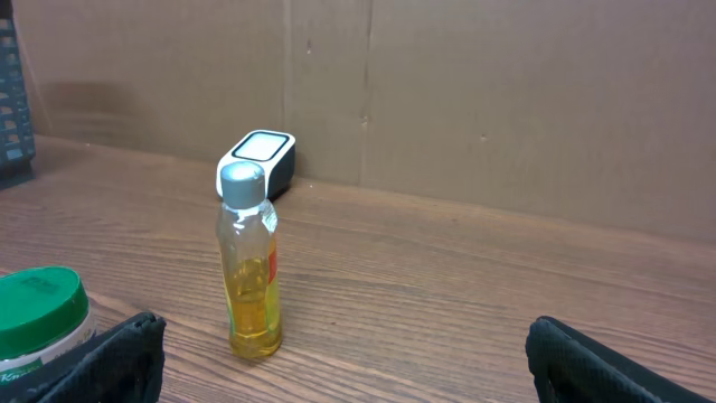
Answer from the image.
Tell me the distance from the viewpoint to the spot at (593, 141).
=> 53.0 cm
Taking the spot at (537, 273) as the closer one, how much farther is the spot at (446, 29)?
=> 8.3 cm
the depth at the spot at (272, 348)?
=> 31.0 cm
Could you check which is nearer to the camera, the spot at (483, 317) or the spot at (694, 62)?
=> the spot at (483, 317)
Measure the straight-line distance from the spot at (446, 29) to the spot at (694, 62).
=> 31.8 cm
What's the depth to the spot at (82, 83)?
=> 75.8 cm
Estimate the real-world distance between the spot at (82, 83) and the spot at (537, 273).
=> 92.3 cm
